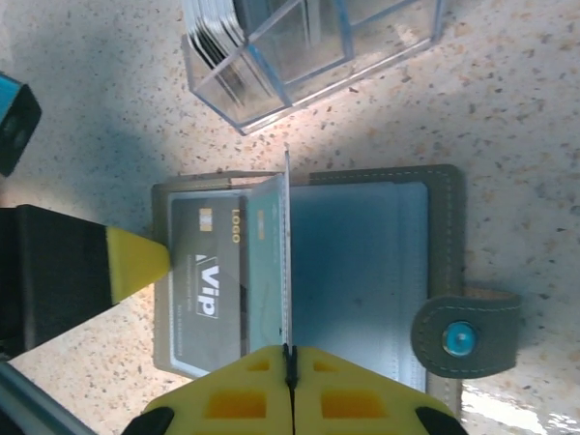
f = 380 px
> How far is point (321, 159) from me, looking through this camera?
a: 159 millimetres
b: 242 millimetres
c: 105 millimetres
a: 159 millimetres
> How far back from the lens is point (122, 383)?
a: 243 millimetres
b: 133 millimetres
a: 243 millimetres
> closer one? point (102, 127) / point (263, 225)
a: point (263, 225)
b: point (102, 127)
a: point (263, 225)
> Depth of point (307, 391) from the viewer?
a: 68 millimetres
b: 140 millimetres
a: 68 millimetres
